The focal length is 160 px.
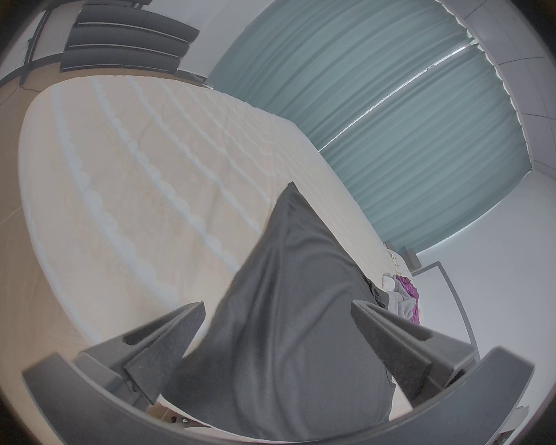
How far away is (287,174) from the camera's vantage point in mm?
442

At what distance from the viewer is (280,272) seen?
0.221 m

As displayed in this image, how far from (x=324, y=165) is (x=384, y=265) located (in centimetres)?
78.3

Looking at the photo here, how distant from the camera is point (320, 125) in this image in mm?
1378

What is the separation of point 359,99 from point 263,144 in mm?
1399

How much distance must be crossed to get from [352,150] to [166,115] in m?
1.563

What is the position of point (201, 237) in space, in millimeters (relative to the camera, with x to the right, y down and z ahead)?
(-87, 16, 171)

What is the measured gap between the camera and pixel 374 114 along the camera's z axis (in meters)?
1.158

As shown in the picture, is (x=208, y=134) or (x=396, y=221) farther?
(x=396, y=221)

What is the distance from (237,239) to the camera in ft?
0.684

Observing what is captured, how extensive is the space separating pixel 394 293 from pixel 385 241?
134.1 centimetres

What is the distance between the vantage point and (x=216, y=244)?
181mm

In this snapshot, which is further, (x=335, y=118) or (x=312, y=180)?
(x=335, y=118)

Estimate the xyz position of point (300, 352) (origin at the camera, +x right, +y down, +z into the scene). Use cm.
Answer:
(2.9, 17.1, 17.1)

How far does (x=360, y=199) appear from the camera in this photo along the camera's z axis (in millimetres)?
1551

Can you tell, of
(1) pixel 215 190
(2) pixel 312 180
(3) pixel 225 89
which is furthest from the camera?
(3) pixel 225 89

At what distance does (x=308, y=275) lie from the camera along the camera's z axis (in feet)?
0.873

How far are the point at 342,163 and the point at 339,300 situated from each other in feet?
4.830

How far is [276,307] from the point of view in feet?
0.608

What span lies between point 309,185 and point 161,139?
1.463 ft

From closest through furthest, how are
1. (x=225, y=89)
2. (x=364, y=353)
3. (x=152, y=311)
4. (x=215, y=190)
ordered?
(x=152, y=311), (x=215, y=190), (x=364, y=353), (x=225, y=89)

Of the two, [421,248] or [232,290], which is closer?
[232,290]

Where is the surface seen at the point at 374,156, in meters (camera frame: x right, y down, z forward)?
(0.927, -0.635, 1.326)
